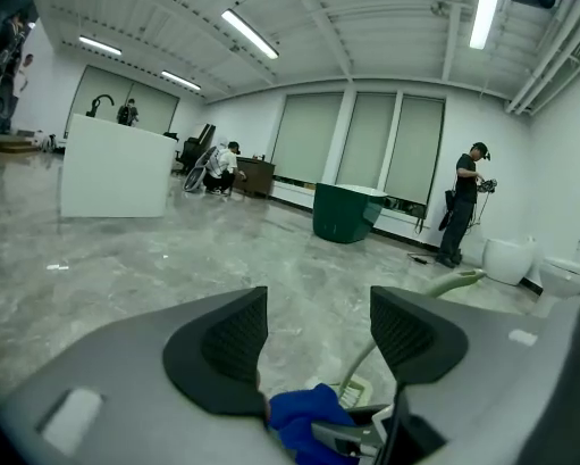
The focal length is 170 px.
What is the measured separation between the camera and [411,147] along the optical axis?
2.209 metres

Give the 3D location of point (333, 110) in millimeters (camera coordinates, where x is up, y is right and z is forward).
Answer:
(2580, 841, 2998)

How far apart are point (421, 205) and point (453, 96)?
212.5 centimetres

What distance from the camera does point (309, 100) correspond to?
331.7 cm

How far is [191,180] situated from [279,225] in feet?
5.817

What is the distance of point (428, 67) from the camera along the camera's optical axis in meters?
1.470

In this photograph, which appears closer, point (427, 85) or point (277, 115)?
point (427, 85)

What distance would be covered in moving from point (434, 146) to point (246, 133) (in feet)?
15.156

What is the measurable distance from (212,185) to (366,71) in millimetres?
3639

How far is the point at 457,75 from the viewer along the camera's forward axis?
1243 mm

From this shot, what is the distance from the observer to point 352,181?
115.12 inches

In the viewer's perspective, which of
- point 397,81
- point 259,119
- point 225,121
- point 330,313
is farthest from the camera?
point 225,121

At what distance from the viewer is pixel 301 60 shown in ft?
8.370

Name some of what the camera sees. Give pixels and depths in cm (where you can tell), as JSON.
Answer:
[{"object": "white counter", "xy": [114, 165]}, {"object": "brush handle", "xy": [454, 283]}, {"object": "blue cloth", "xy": [308, 432]}, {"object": "green bin", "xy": [345, 212], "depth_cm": 149.6}, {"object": "standing person", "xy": [465, 200], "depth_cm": 126.7}]

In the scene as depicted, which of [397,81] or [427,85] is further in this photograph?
[397,81]

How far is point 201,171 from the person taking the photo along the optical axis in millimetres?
2558

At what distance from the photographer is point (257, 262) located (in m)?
0.943

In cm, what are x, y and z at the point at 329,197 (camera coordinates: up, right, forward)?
(31.9, 35.8, 150.0)
